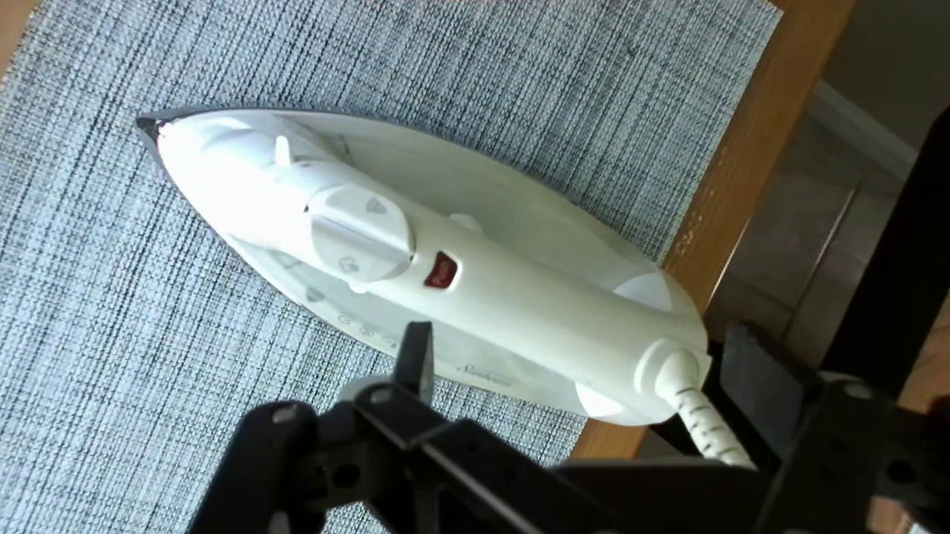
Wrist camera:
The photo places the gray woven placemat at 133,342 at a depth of 25.8 cm.
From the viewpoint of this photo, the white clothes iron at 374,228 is 16.5 cm away.
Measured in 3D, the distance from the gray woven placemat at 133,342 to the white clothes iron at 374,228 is 16.8 cm.
